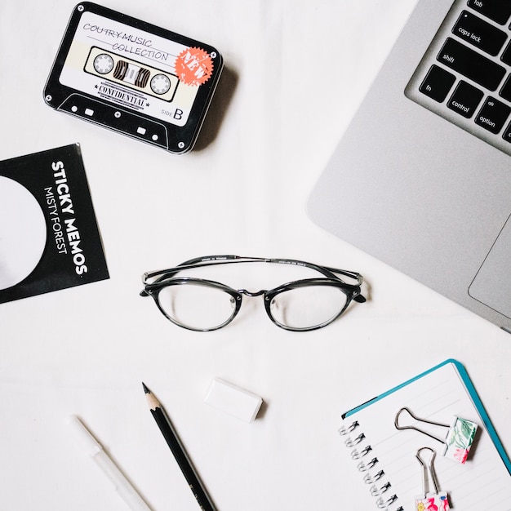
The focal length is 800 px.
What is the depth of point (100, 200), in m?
0.519
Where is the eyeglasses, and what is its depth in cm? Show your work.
Pixel: (227, 299)
Edges: (140, 295), (364, 298)
Apparent span = sqrt((364 - 140)^2 + (298 - 295)^2) = 224 px
Actual span ≈ 14.4 cm
Depth = focal length * actual span / apparent span = 800 * 14.4 / 224 = 51.4 cm
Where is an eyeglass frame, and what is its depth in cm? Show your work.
Pixel: (239, 294)
Edges: (143, 282), (360, 289)
Apparent span = sqrt((360 - 143)^2 + (289 - 282)^2) = 217 px
Actual span ≈ 13.6 cm
Depth = focal length * actual span / apparent span = 800 * 13.6 / 217 = 50.1 cm
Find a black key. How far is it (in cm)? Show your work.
Pixel: (471, 64)
Edges: (442, 47), (500, 81)
Apparent span = sqrt((500 - 442)^2 + (81 - 47)^2) = 67 px
Actual span ≈ 3.9 cm
Depth = focal length * actual span / apparent span = 800 * 3.9 / 67 = 46.6 cm
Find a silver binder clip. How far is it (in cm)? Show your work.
Pixel: (452, 437)
Edges: (396, 415), (472, 443)
Apparent span = sqrt((472 - 396)^2 + (443 - 415)^2) = 81 px
Actual span ≈ 5.0 cm
Depth = focal length * actual span / apparent span = 800 * 5.0 / 81 = 49.4 cm
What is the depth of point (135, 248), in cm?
51.7
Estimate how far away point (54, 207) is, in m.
0.519
